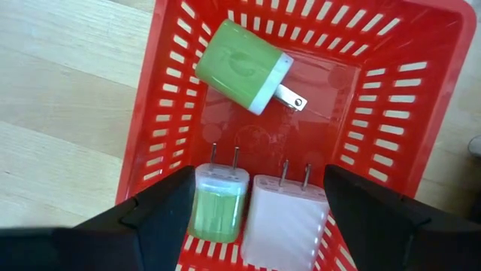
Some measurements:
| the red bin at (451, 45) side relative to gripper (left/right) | right |
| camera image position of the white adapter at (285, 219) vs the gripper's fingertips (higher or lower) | lower |
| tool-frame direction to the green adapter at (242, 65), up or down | up |
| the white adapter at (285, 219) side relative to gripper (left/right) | right |
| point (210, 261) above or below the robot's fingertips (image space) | below |
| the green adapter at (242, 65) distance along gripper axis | 1.8 cm |
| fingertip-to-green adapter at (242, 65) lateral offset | left: 1.0 cm |
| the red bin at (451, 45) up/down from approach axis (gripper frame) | up: 5.5 cm |
